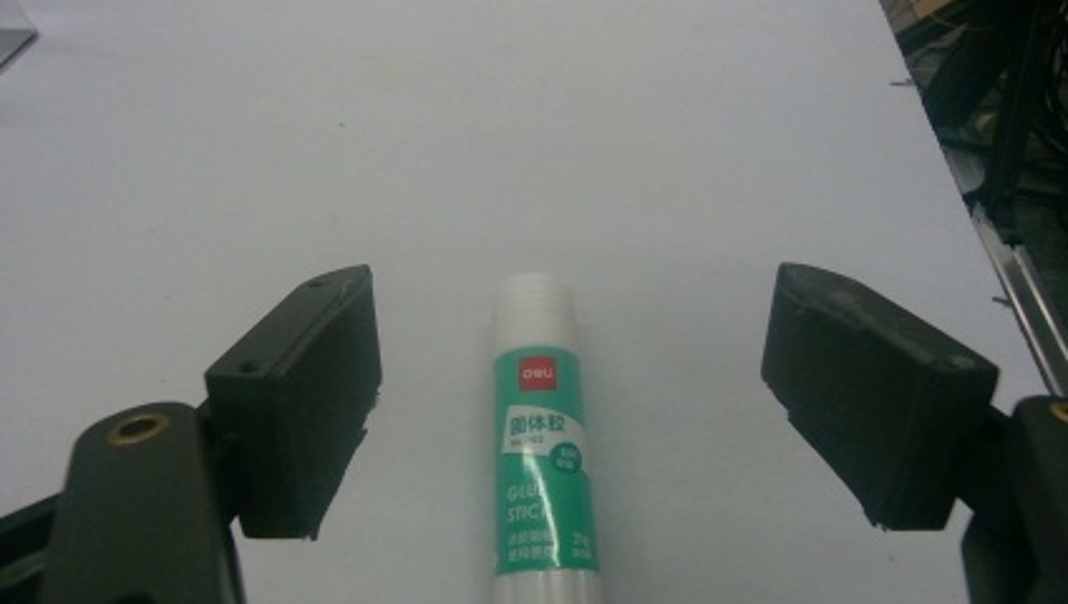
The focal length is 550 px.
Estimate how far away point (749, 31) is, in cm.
28.5
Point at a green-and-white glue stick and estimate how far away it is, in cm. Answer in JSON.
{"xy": [547, 537], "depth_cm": 12.5}
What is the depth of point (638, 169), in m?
0.230
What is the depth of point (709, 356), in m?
0.180
